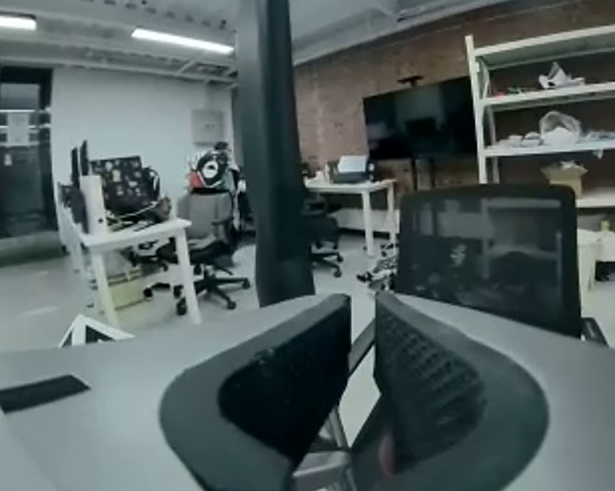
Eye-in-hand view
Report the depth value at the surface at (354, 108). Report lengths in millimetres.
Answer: approx. 3696 mm
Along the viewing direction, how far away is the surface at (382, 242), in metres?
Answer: approx. 3.759 m
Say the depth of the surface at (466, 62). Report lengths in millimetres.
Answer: approx. 2519 mm
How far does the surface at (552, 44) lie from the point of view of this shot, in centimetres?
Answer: approx. 153.7 cm
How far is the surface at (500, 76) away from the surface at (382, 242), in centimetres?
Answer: approx. 238.2 cm
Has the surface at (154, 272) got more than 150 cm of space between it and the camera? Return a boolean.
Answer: true
